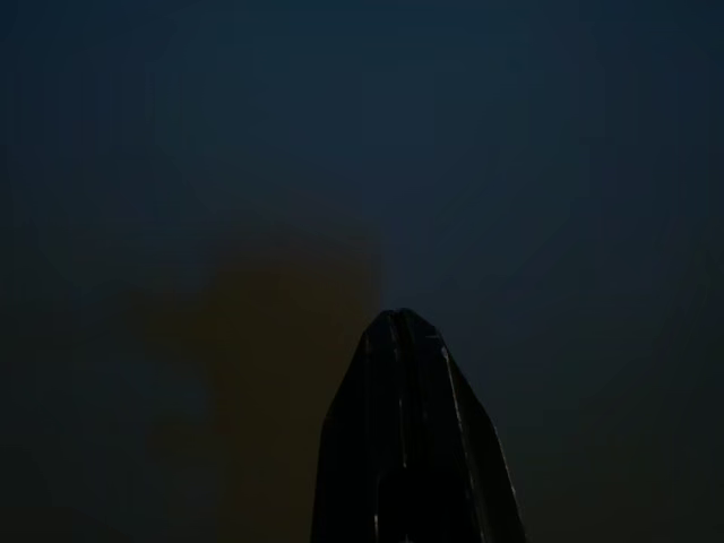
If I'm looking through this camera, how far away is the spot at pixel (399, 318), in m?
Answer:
About 0.103 meters.
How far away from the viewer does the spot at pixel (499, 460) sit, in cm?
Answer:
About 7.2 centimeters.
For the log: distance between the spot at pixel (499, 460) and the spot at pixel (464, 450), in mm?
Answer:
About 7 millimeters.
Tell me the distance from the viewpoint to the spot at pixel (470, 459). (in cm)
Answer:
About 6.9 centimeters.
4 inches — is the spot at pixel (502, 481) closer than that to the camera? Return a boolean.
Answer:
True
